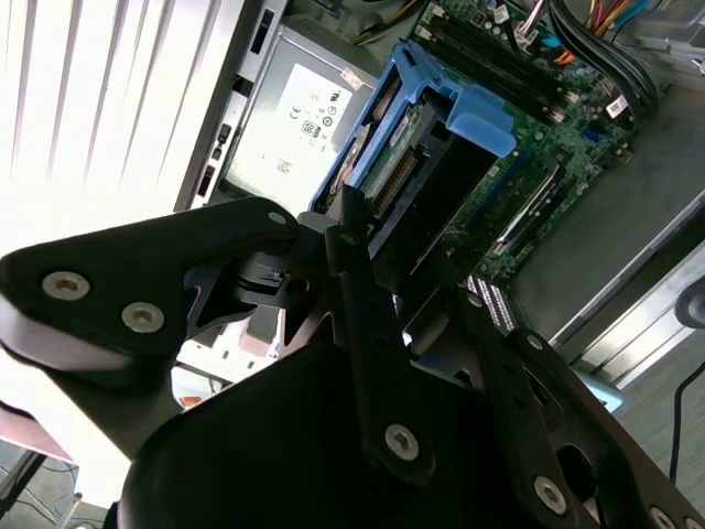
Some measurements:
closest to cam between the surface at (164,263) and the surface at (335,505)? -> The surface at (335,505)
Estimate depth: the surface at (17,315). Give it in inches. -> 2.5 inches
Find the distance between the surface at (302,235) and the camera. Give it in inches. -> 4.6 inches
